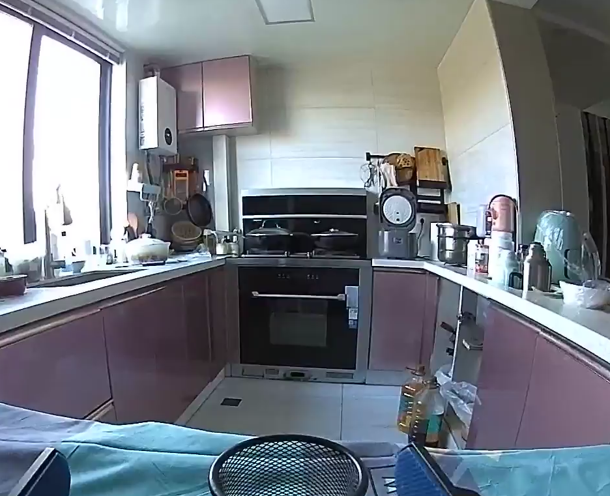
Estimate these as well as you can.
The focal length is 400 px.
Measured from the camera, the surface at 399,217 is 2.66m away.
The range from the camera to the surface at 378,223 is 2.79m.
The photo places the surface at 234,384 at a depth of 2.33m.
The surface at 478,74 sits 1.97m from the camera.
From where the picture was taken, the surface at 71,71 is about 1.89m away.
